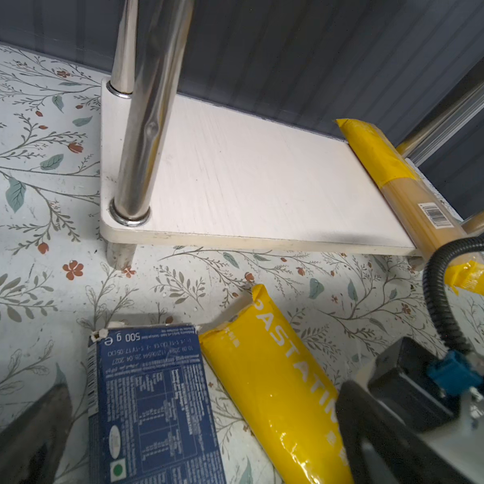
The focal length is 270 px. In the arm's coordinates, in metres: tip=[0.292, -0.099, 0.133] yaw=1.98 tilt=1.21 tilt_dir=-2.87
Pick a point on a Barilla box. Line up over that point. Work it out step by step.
Barilla box: pixel (151, 420)
Where the gripper would land: (151, 433)
Error right in the image ≈ -0.001 m
Error up in the image ≈ 0.006 m
Image right, in the arm's axes = (cos(yaw), sin(yaw)) = (cos(1.98), sin(1.98)) = (-0.398, 0.917)
Image up, in the arm's axes = (-sin(yaw), cos(yaw)) = (-0.917, -0.398)
Move = error right × image right + error up × image up = -0.001 × (-0.398, 0.917) + 0.006 × (-0.917, -0.398) = (-0.005, -0.003) m
Goal = tip + move = (0.292, -0.099) + (-0.005, -0.003) = (0.287, -0.102) m
Distance to move = √((-0.005)² + (-0.003)²) = 0.006 m
Lined up before moving (within 0.02 m)? 0.006 < 0.02, so yes
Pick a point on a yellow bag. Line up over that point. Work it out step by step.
Yellow bag: pixel (280, 389)
Where the gripper would land: (151, 433)
Error right in the image ≈ 0.097 m
Error up in the image ≈ 0.032 m
Image right, in the arm's axes = (cos(yaw), sin(yaw)) = (cos(1.98), sin(1.98)) = (-0.398, 0.917)
Image up, in the arm's axes = (-sin(yaw), cos(yaw)) = (-0.917, -0.398)
Move = error right × image right + error up × image up = 0.097 × (-0.398, 0.917) + 0.032 × (-0.917, -0.398) = (-0.068, 0.076) m
Goal = tip + move = (0.292, -0.099) + (-0.068, 0.076) = (0.224, -0.023) m
Distance to move = √((-0.068)² + 0.076²) = 0.102 m
Lined up before moving (within 0.02 m)? 0.102 ≥ 0.02, so no
